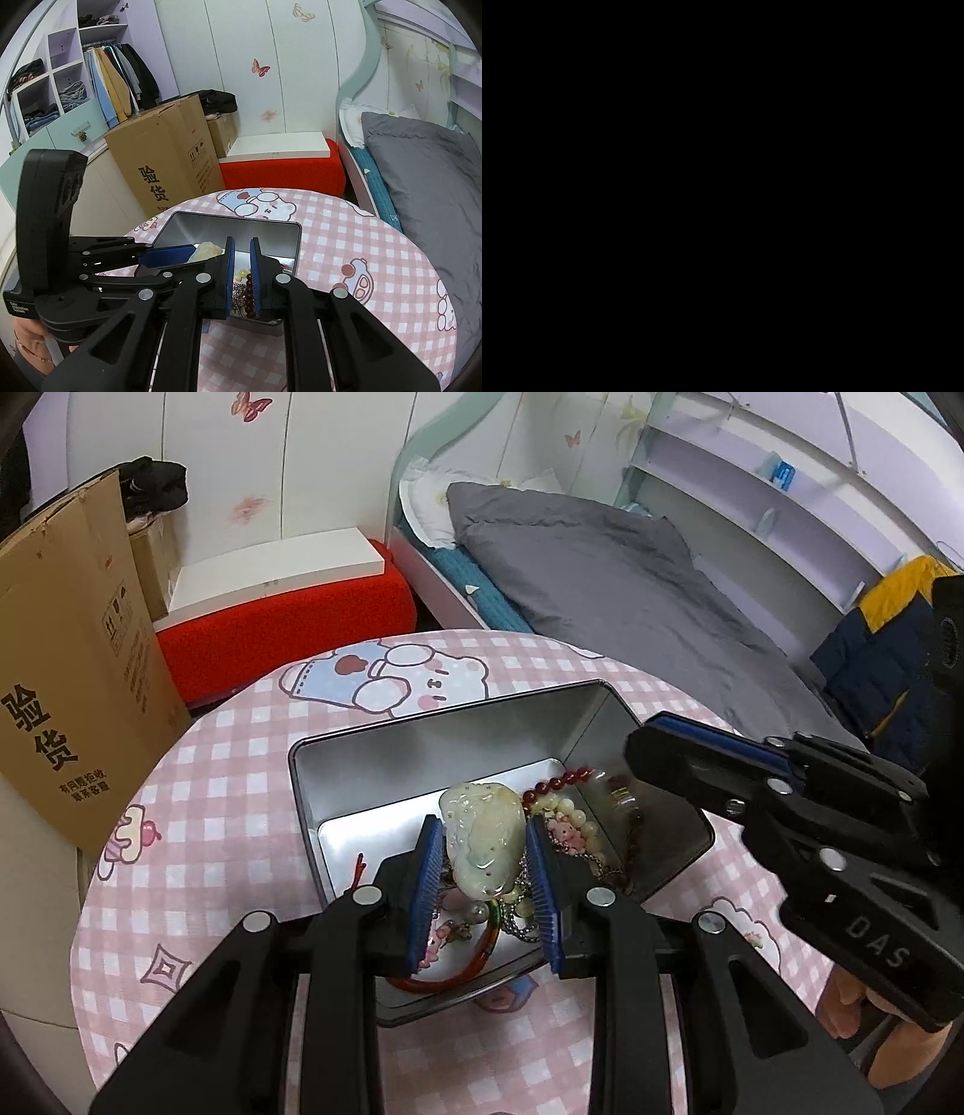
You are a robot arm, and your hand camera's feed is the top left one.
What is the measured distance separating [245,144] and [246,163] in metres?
0.208

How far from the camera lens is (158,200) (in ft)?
3.102

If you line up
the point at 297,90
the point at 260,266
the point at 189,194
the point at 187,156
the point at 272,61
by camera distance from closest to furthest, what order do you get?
the point at 260,266 < the point at 187,156 < the point at 189,194 < the point at 272,61 < the point at 297,90

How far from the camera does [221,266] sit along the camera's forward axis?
0.289ft

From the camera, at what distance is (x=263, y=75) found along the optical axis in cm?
103.1

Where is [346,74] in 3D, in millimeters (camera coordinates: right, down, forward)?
(684, -789, 868)

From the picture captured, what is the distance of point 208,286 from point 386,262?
0.215 meters

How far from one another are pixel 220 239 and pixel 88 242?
148 mm

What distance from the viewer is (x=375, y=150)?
720 millimetres

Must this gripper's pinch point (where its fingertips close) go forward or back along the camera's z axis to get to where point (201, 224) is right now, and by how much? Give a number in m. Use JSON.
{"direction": "forward", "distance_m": 0.079}

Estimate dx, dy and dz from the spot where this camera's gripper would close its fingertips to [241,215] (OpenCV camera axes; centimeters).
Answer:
(0.1, -0.9, 14.5)

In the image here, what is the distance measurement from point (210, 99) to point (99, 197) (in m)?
0.808

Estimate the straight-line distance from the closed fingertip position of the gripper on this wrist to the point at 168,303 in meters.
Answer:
0.072

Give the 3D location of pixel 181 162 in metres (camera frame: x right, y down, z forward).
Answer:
(-0.249, -0.146, 0.751)

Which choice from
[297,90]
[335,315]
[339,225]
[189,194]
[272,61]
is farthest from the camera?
[297,90]

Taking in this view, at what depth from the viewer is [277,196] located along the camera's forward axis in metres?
0.286

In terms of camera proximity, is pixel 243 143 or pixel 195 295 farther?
pixel 243 143

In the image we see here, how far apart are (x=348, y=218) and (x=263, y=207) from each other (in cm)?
12.6

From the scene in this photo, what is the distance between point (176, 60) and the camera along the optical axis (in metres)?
1.029

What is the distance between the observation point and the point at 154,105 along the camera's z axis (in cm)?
112.6

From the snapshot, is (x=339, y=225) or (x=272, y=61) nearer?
(x=339, y=225)

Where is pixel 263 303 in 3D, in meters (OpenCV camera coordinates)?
(0.009, 0.044, 0.068)

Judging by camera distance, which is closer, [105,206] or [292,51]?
[105,206]

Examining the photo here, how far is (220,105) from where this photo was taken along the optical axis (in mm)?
1001

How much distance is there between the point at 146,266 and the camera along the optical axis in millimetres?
151

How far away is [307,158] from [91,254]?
1066mm

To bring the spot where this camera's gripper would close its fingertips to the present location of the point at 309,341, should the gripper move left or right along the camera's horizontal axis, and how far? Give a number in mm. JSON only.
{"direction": "right", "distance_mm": 21}
